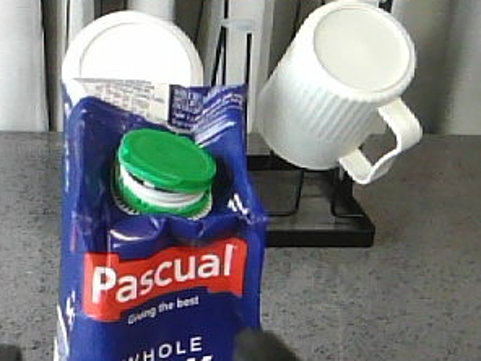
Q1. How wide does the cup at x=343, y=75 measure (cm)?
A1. 9.8

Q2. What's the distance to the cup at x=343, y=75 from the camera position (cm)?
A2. 48.8

